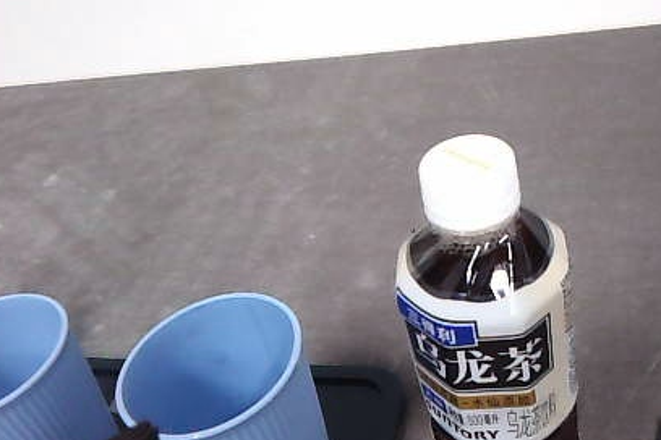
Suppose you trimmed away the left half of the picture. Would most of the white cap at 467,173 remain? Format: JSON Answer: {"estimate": "yes"}
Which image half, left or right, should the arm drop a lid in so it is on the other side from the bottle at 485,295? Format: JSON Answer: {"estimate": "left"}
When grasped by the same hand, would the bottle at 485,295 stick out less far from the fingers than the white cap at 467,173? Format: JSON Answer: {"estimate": "no"}
